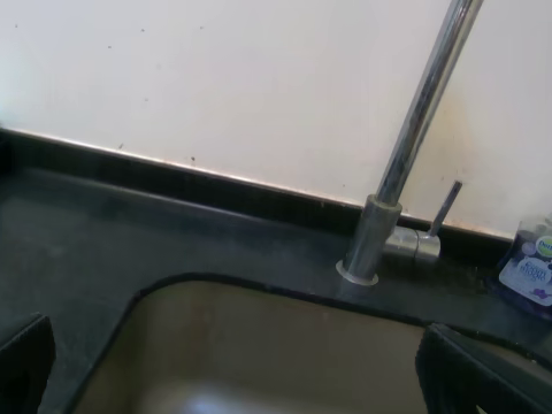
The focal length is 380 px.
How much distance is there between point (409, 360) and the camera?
0.406 m

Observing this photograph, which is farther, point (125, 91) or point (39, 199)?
point (125, 91)

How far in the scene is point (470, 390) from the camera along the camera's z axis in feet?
0.263

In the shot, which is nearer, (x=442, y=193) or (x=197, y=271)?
(x=197, y=271)

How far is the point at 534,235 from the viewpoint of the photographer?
0.465 m

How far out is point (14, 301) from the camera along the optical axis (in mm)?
286

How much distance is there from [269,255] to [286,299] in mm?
64

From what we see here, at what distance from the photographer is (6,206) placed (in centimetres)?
40.0

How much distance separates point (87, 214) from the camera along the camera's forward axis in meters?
0.426

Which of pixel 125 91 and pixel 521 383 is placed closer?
pixel 521 383

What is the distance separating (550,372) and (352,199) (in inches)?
10.55

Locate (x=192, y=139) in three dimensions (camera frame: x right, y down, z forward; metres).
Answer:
(-0.110, -0.088, 0.485)

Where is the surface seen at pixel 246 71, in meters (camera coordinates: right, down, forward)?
(-0.036, -0.162, 0.451)

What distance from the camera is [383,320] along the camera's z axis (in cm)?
39.8

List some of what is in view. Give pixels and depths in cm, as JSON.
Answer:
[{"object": "plain pale wall", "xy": [217, 79], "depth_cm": 45.5}, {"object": "small blue bottle", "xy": [543, 263], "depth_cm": 45.6}, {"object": "tall shiny tap", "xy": [414, 127], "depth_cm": 37.1}]

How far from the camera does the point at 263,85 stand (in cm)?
45.7

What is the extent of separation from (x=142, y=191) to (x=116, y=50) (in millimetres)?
180

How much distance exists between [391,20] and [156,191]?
0.350 m
